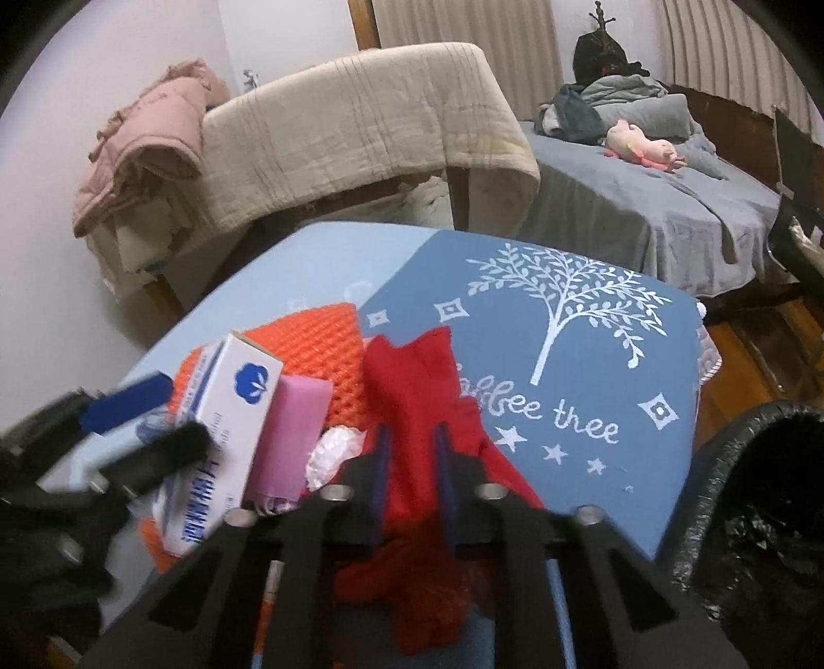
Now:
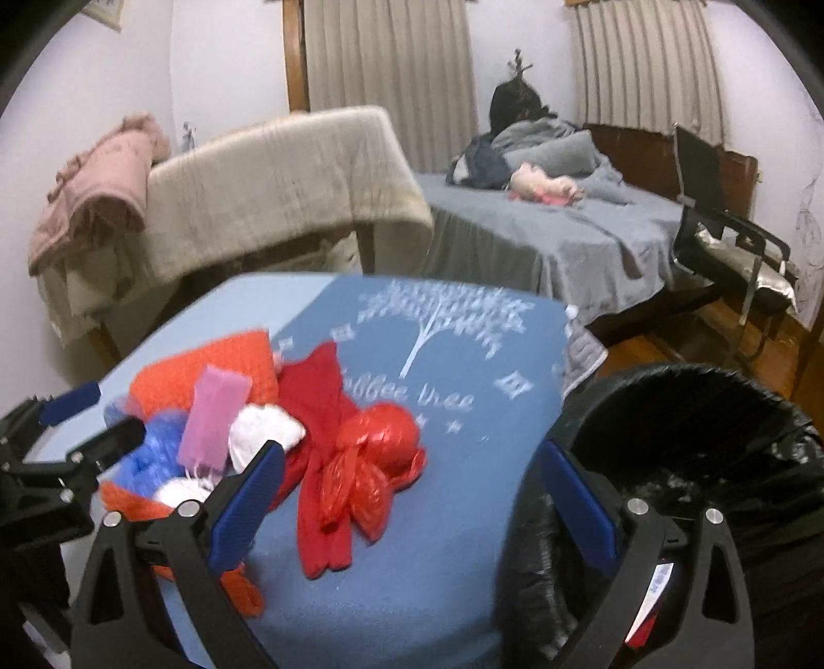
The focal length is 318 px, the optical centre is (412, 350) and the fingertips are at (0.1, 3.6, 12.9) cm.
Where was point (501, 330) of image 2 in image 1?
[642, 329]
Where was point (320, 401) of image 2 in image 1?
[431, 415]
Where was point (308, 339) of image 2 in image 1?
[406, 317]
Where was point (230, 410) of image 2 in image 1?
[308, 430]
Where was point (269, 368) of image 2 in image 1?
[359, 362]
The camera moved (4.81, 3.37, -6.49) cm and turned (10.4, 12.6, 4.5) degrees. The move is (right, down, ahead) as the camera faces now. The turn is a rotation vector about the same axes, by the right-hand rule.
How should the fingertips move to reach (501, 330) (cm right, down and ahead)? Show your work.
Same point in image 1: (642, 329)
Lens distortion: too large to triangulate
Depth by eye: about 31.7 cm
Right of the camera: about 9.2 cm
Down from the camera: about -2.1 cm
From the fingertips = (right, down, depth) - fingertips = (9.2, -2.1, 31.7) - (0.1, 3.6, 12.9) = (9.1, -5.7, 18.8) cm
Would closing now pinch that exact spot? no
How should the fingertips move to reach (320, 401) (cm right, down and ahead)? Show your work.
Same point in image 1: (431, 415)
Lens distortion: small
Without the rotation = (431, 415) rotated by (-10.4, -12.6, -4.5) degrees = (367, 480)
Disparity in y = 480 - 401 = 79 px
Pixels from centre = 480 - 350 = 130 px
Depth = (focal length * move down - pixels from centre * move ahead) / disparity = (318 * 3.37 - 130 * (-6.49)) / 79 = (1071.66 - (-843.7)) / 79 = 1915.36 / 79 = 24.2 cm
Right of the camera: about -7.3 cm
Down from the camera: about 4.0 cm
From the fingertips = (right, down, depth) - fingertips = (-7.3, 4.0, 24.2) - (0.1, 3.6, 12.9) = (-7.4, 0.4, 11.3) cm
Would closing now pinch that exact spot? no
